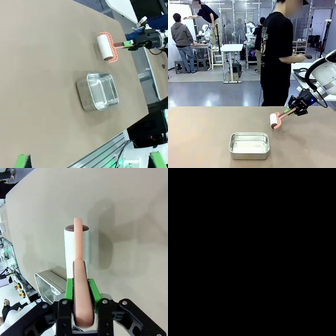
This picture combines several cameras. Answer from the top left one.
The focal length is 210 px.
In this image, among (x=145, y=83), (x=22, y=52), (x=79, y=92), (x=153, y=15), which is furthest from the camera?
(x=153, y=15)

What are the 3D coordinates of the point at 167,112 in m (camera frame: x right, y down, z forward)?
(0.867, 0.289, 2.043)

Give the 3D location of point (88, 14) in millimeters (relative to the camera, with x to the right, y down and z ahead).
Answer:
(18, -323, 935)

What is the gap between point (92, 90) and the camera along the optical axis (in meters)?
0.72

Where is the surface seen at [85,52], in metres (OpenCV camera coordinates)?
(0.004, -0.122, 0.803)

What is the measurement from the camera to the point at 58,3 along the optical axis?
0.75 m

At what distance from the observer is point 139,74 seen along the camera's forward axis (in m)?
2.12

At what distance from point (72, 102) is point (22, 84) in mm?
191

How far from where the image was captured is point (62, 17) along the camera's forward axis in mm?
749

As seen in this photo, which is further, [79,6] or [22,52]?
[79,6]

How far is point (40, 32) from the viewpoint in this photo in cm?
62.4

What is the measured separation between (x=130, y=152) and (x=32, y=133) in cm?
76.2

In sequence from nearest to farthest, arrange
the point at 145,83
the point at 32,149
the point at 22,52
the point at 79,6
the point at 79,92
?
the point at 32,149 < the point at 22,52 < the point at 79,92 < the point at 79,6 < the point at 145,83

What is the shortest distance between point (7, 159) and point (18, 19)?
375 mm

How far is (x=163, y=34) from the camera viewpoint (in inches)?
35.28

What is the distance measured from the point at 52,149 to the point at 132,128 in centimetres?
178.9

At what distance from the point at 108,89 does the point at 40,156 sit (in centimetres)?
38.8

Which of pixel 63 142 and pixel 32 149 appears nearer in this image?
pixel 32 149

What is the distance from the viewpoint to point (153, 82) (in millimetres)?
2021

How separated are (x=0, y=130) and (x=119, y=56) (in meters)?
0.79

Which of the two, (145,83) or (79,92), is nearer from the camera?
(79,92)

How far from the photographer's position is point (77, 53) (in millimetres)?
753

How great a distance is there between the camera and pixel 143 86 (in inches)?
83.84
